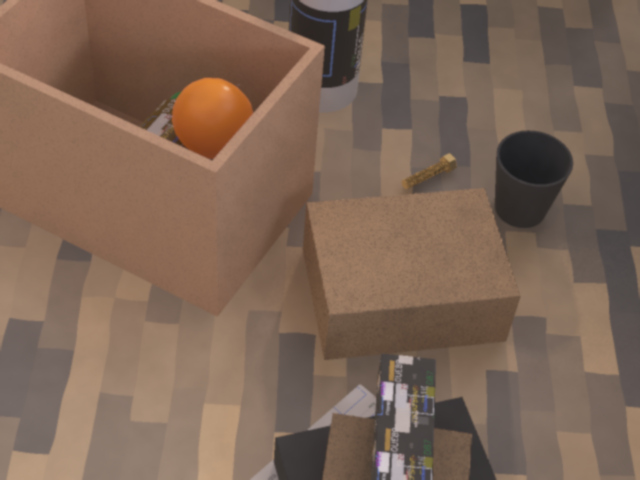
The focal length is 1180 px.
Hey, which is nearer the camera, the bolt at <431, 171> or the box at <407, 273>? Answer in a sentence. The nearer one is the box.
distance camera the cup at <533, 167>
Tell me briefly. 4.4 ft, roughly.
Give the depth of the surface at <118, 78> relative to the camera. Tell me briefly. Roughly 4.4 ft from the viewpoint.
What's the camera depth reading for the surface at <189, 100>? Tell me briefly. Looks like 3.8 ft.
